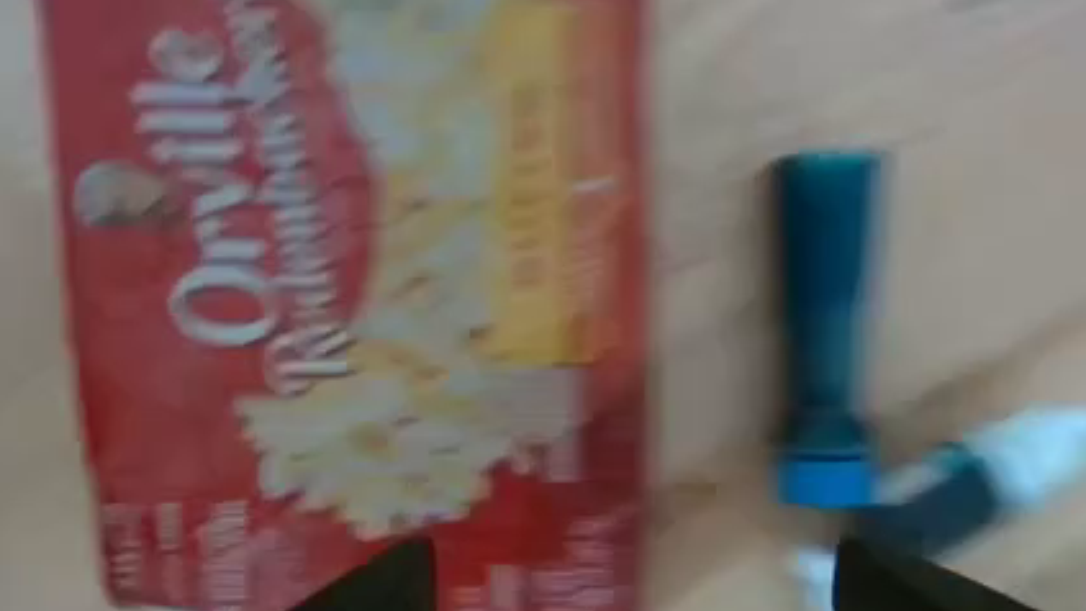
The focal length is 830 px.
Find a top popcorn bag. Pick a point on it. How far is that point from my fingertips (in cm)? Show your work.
Where the fingertips would meet: at (636, 564), depth ~ 11.0 cm
Top popcorn bag: at (350, 139), depth ~ 14.5 cm
Ahead = object depth - fingertip depth = 14.5 - 11.0 = 3.5 cm
Right of the fingertips ~ -4.7 cm
Down from the fingertips ~ -6.8 cm
Total distance = sqrt(ahead**2 + right**2 + down**2) = sqrt(3.5**2 + (-4.7)**2 + (-6.8)**2) = 9.0 cm
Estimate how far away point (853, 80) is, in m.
0.16
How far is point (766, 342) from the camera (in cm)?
17.1
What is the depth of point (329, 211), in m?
0.15
